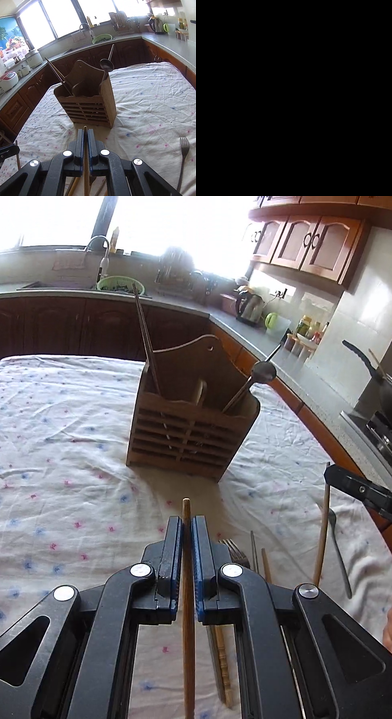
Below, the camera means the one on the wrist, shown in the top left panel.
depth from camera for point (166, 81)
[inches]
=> 15.3
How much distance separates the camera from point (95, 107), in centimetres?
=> 26.5
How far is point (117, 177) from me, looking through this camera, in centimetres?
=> 5.2
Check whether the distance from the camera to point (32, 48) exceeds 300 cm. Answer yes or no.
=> No
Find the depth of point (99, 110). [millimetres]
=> 269
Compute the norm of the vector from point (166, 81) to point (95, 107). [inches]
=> 13.4
